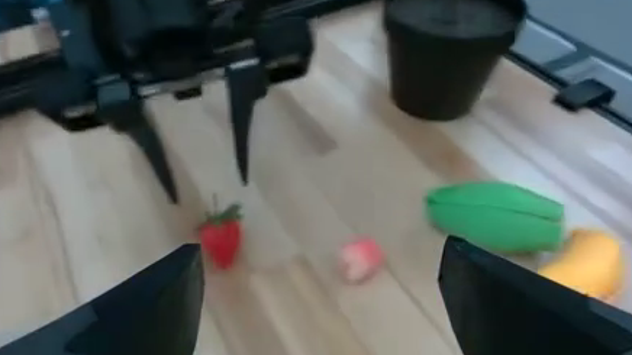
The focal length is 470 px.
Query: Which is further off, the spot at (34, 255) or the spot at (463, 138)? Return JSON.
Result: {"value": "spot at (463, 138)"}
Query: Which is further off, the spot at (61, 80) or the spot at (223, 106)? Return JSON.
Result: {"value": "spot at (223, 106)"}
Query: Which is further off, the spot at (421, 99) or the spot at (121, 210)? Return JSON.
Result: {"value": "spot at (421, 99)"}
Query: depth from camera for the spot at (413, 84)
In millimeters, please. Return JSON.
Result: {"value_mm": 434}
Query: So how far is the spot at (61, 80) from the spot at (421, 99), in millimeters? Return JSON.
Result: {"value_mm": 301}
